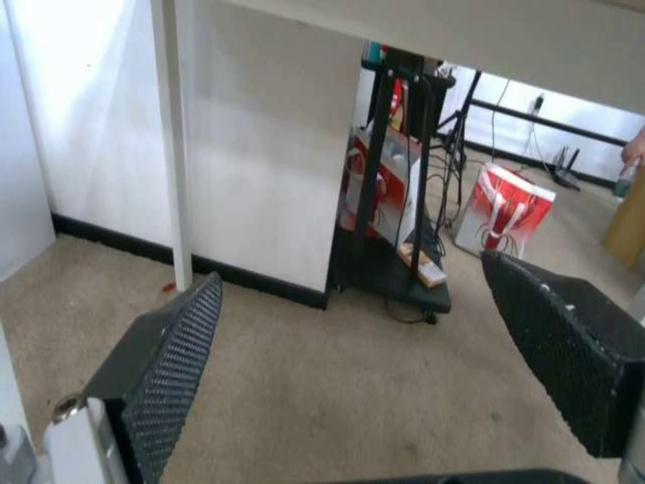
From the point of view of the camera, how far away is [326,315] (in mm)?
1030

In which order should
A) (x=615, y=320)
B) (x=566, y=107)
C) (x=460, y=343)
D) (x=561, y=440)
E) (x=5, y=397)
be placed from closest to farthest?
(x=615, y=320), (x=5, y=397), (x=561, y=440), (x=460, y=343), (x=566, y=107)

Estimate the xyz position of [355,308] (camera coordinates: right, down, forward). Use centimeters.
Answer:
(10.3, 14.6, 107.6)

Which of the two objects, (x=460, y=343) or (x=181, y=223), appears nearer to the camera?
(x=181, y=223)

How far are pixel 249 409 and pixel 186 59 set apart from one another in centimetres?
65.7

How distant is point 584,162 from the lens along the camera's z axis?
8.895ft

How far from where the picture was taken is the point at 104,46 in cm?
81.2

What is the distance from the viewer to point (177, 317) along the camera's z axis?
0.091 m

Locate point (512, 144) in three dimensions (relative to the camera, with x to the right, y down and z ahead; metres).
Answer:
(1.583, -0.667, 2.736)

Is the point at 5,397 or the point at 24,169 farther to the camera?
the point at 24,169

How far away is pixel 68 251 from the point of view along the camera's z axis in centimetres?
100.1

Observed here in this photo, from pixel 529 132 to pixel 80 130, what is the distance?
9.863 ft

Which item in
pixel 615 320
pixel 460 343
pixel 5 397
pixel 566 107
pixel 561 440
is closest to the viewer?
pixel 615 320

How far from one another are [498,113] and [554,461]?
7.735 ft

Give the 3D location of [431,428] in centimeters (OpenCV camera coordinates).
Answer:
(27.0, 33.8, 82.3)

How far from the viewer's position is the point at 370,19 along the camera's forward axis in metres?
0.238

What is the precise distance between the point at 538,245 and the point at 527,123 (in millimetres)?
1326

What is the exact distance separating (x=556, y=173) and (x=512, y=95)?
61.5cm

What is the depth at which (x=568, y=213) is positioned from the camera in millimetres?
2129

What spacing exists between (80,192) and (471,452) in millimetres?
1241

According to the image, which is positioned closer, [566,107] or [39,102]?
[39,102]

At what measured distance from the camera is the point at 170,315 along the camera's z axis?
9.3cm

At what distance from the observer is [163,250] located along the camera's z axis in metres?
1.033
